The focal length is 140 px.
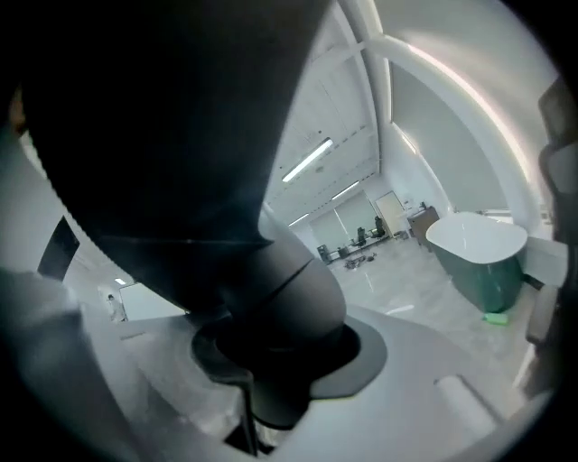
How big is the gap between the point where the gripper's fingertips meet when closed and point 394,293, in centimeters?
228.2

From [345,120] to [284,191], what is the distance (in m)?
2.344

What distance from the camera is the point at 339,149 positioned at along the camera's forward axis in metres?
2.766

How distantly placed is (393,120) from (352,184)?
10.023 feet

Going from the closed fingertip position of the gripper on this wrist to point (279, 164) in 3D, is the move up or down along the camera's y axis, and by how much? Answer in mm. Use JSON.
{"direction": "up", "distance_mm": 1428}

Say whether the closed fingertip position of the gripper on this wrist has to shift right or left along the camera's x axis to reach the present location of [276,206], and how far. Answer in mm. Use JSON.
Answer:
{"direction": "left", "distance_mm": 432}

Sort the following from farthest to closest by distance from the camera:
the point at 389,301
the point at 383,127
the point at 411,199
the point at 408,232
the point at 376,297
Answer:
the point at 408,232 → the point at 411,199 → the point at 383,127 → the point at 376,297 → the point at 389,301

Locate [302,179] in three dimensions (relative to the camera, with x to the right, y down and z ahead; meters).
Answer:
(0.329, -1.411, 3.539)

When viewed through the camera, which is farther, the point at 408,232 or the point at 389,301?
the point at 408,232

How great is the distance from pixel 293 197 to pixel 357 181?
8.411 ft

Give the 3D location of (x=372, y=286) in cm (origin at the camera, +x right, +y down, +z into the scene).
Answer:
(152.6, 102.8, 218.5)

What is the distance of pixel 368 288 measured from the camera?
2195 millimetres

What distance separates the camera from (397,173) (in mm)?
3131

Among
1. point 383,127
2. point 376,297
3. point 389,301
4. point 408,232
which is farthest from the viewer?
point 408,232

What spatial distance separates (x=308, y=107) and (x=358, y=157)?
267.6cm

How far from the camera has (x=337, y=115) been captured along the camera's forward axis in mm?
1893

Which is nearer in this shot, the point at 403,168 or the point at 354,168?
the point at 403,168

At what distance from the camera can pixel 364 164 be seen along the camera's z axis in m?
4.055

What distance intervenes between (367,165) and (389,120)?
8.118 ft

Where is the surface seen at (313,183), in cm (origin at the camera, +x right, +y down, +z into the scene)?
(74.4, -147.9, 406.6)

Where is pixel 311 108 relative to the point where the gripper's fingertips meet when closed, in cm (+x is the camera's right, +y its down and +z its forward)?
(32.8, -191.0, 152.7)

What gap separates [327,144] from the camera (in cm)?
204.9

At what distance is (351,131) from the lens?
2.377m

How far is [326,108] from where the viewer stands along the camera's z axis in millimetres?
1695

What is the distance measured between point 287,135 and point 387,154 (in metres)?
2.930

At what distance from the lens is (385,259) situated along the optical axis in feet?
10.498

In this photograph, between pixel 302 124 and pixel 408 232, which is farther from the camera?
pixel 408 232
